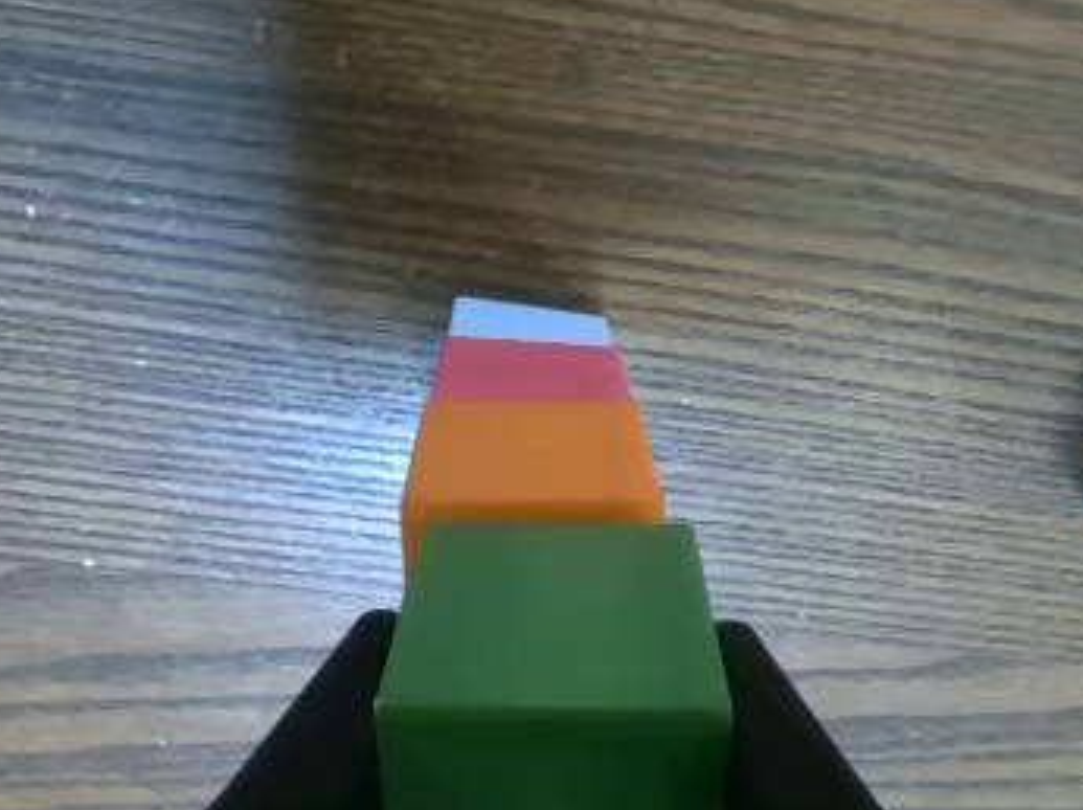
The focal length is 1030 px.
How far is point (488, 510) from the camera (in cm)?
10.3
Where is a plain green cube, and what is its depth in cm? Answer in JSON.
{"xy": [557, 711], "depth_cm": 7.7}
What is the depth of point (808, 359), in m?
0.180
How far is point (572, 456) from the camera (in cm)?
11.1
